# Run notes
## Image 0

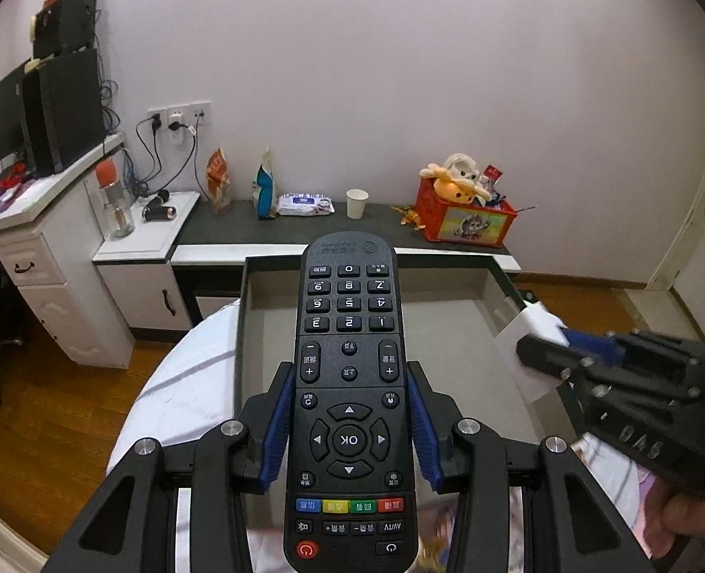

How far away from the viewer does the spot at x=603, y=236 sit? 142 cm.
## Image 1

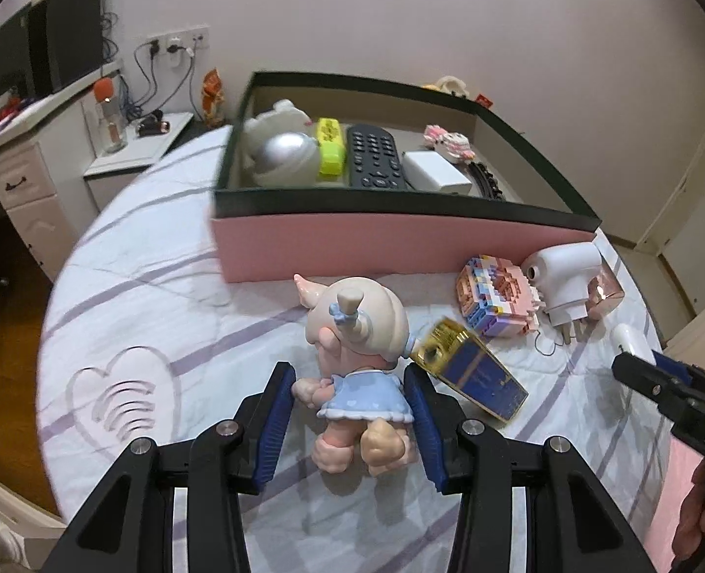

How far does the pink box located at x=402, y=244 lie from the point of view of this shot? 16 cm.
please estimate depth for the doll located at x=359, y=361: 10 cm.
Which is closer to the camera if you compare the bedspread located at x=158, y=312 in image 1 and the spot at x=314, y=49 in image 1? The bedspread located at x=158, y=312 in image 1.
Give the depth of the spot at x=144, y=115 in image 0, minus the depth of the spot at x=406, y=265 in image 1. 58 cm.
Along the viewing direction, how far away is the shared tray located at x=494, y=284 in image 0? 33 cm.
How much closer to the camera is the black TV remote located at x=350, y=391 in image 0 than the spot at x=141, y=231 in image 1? 6 cm.
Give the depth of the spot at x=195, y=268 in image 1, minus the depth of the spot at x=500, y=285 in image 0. -17 cm.
